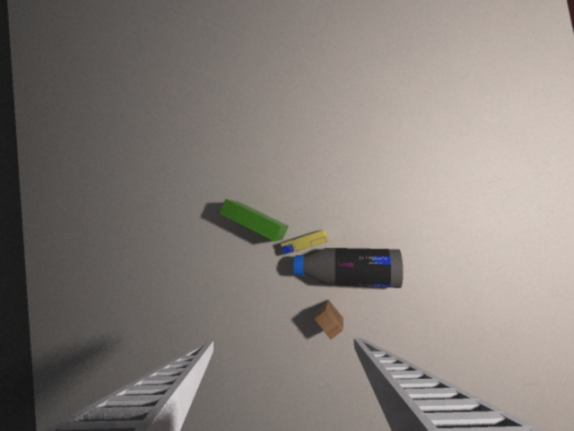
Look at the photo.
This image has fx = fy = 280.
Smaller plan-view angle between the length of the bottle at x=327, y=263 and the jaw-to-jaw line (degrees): 1
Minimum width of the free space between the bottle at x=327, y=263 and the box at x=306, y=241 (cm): 0.5
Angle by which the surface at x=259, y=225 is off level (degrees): 0
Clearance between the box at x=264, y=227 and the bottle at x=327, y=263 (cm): 3.4
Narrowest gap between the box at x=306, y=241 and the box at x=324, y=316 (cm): 8.6
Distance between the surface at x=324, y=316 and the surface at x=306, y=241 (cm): 11.1
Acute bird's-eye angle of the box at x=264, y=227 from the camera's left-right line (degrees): 25
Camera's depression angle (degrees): 78
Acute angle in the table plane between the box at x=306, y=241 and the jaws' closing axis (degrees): 17
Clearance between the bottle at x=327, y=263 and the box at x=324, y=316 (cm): 2.9
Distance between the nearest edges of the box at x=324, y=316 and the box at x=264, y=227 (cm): 11.8
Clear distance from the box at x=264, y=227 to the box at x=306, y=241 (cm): 0.5
